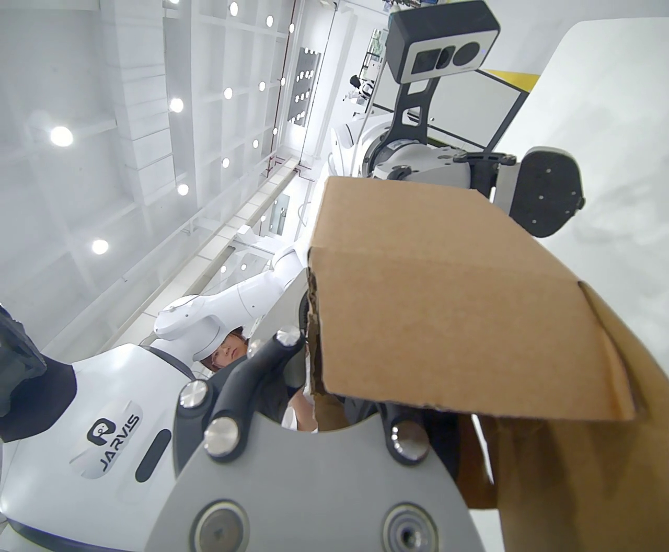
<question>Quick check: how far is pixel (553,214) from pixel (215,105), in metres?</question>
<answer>~5.88 meters</answer>
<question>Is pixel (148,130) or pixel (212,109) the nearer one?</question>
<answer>The nearer one is pixel (148,130).</answer>
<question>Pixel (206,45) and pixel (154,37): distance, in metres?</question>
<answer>Estimated: 0.83 meters.</answer>
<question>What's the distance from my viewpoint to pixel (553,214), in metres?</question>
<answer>Its depth is about 0.16 meters.</answer>
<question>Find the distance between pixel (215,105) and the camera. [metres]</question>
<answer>Roughly 4.65 meters from the viewpoint.</answer>
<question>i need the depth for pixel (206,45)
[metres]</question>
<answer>Roughly 4.03 meters.</answer>
